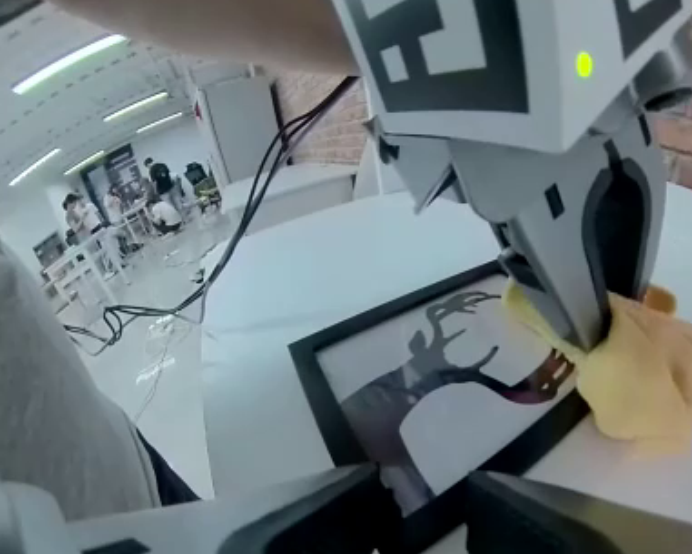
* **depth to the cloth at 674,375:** 0.062 m
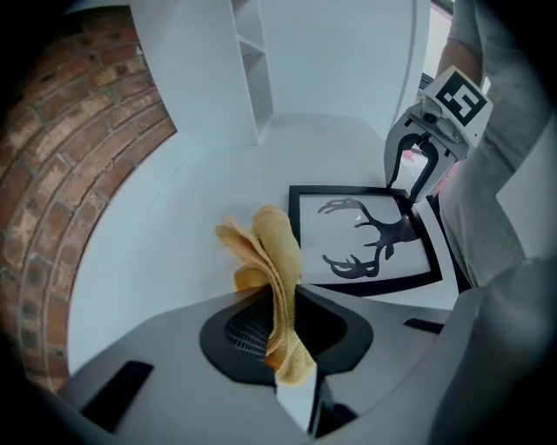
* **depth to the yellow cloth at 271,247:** 0.101 m
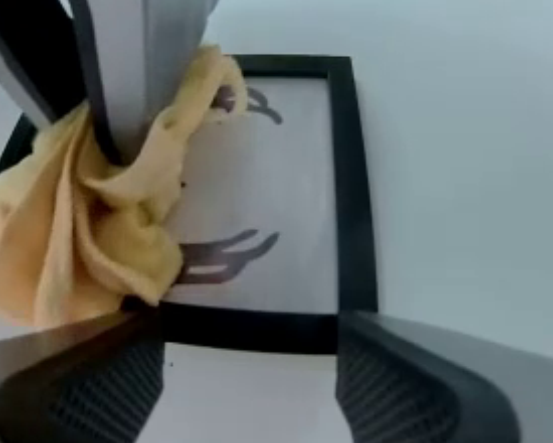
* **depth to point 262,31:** 0.179 m
